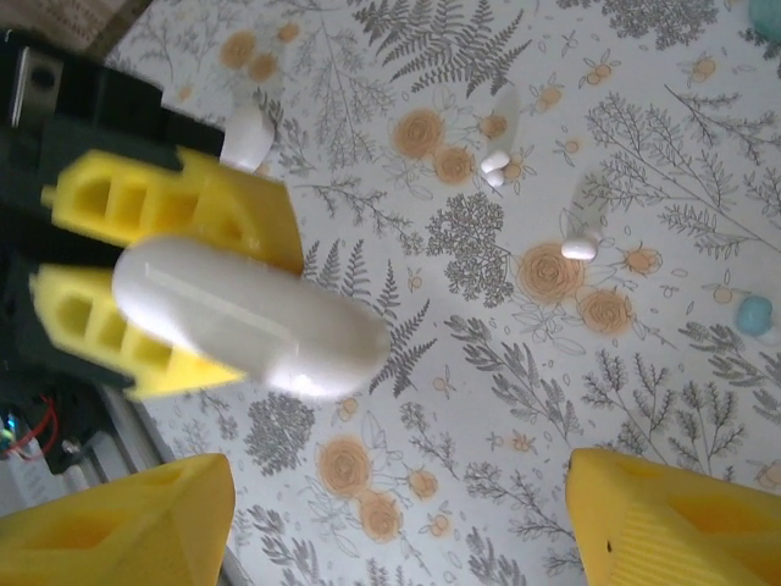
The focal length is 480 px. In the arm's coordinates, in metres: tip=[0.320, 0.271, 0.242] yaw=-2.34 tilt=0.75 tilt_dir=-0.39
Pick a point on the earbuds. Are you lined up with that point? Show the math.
Earbuds: pixel (494, 164)
Going straight down, the gripper lands at: (512, 429)
Offset right in the picture: about 0.004 m
Offset up in the picture: about 0.176 m
Picture right, in the arm's axes = (cos(yaw), sin(yaw)) = (cos(-2.34), sin(-2.34)) = (-0.696, -0.718)
Picture up, in the arm's axes = (-sin(yaw), cos(yaw)) = (0.718, -0.696)
Move = offset right * picture right + offset up * picture up = 0.004 * (-0.696, -0.718) + 0.176 * (0.718, -0.696) = (0.124, -0.125) m
Target = tip + move = (0.320, 0.271) + (0.124, -0.125) = (0.444, 0.146) m
Length of the move = sqrt(0.124^2 + (-0.125)^2) = 0.176 m
Lined up (within 0.02 m)? 0.176 >= 0.02, so no
